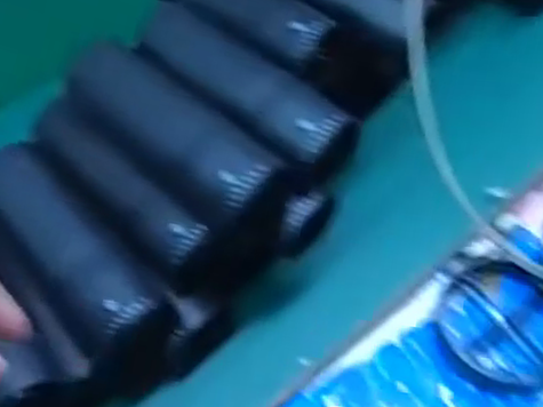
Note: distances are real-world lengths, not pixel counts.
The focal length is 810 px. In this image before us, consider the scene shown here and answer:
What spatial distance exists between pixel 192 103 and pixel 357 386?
0.758 ft

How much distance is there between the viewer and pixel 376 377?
0.583m

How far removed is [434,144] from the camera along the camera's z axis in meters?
0.516

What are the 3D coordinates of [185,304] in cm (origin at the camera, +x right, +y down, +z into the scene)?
(-5.6, 6.5, 53.3)

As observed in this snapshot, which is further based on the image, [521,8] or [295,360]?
[521,8]

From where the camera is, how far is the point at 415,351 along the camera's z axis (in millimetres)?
596

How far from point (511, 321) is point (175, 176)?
281 millimetres

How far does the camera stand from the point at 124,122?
0.527m

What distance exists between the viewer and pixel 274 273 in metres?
0.618

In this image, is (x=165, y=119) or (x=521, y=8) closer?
(x=165, y=119)

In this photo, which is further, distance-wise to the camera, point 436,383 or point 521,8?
point 521,8

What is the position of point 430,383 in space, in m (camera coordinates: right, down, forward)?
(0.112, 0.127, 0.583)

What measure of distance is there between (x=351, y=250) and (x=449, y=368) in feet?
0.432

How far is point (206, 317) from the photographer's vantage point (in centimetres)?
54.4

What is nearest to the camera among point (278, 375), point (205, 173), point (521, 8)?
point (205, 173)

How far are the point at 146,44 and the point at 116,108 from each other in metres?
0.058

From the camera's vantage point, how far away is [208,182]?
1.595ft

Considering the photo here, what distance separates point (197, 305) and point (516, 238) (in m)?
0.274

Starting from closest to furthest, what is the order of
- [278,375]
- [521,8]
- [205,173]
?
[205,173] < [278,375] < [521,8]

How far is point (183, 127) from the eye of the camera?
508mm

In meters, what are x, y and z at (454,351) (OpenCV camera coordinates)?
(0.133, 0.107, 0.596)

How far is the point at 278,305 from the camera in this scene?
2.019ft

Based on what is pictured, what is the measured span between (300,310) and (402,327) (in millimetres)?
78
